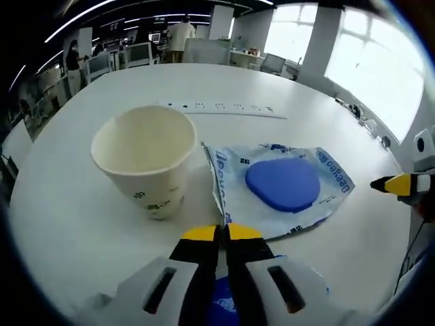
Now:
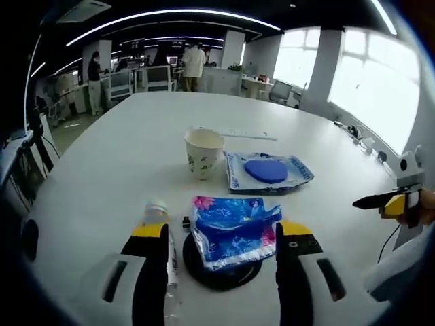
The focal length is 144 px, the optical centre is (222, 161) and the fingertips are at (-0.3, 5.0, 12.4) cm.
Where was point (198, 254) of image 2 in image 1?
out of view
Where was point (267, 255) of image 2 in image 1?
out of view
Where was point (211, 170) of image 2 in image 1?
[171, 205]
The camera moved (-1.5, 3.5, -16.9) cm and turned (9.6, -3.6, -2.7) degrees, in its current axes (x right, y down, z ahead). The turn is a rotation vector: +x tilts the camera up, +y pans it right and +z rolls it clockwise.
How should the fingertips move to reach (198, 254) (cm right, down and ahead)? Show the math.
Match in image 1: out of view, so can't triangulate
Depth by eye ≈ 15.3 cm
Right of the camera ≈ -3.1 cm
Down from the camera ≈ 11.7 cm
Offset = (right, down, depth) − fingertips = (-3.1, 11.7, 15.3) − (-0.3, 5.0, 12.4) = (-2.8, 6.7, 2.9) cm
Would the fingertips close on that exact spot? no
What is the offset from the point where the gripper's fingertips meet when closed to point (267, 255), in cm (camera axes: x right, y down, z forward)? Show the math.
Match in image 1: out of view, so can't triangulate
Depth by eye ≈ 16.4 cm
Right of the camera ≈ 6.4 cm
Down from the camera ≈ 13.3 cm
Offset = (right, down, depth) − fingertips = (6.4, 13.3, 16.4) − (-0.3, 5.0, 12.4) = (6.7, 8.3, 4.0) cm
Would the fingertips close on that exact spot? no
